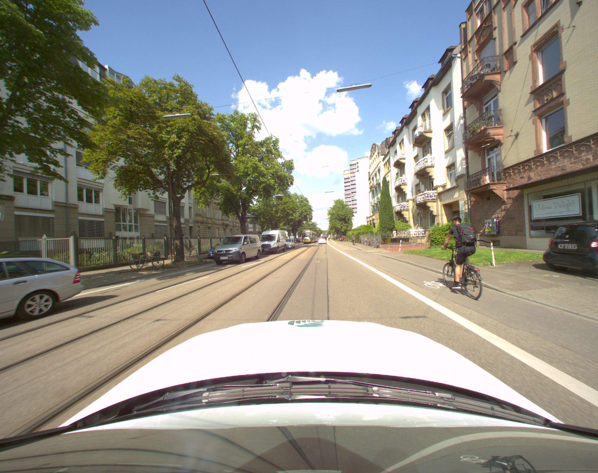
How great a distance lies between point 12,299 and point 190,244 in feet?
67.0

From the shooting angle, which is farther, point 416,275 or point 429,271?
point 429,271

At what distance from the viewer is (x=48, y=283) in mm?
5253

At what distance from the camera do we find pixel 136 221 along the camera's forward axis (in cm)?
2596

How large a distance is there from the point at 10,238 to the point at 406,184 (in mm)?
37155

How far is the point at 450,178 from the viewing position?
2087 centimetres

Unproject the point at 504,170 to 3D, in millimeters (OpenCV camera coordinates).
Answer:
(12722, -4037, 14149)

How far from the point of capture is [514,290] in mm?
5736

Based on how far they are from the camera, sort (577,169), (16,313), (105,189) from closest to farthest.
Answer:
(16,313) → (577,169) → (105,189)

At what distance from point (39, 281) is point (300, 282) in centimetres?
643

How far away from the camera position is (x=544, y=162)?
1163cm

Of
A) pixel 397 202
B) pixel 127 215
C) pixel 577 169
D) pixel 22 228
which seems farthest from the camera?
pixel 397 202

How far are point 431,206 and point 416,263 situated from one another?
14237 millimetres

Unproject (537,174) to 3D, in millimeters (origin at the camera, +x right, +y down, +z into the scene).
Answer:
(12631, -3238, 12065)

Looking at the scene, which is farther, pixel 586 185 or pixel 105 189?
pixel 105 189

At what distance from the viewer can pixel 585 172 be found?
9.64m

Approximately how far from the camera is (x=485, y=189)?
15.7 m

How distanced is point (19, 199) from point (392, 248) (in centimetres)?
2839

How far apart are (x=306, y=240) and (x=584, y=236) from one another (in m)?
48.9

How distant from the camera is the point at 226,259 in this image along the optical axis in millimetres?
14318

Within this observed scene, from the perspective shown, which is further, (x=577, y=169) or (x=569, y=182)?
(x=569, y=182)

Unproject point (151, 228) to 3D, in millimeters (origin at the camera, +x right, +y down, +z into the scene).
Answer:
(-17911, -770, 26438)

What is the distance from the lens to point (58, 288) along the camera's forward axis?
558 cm
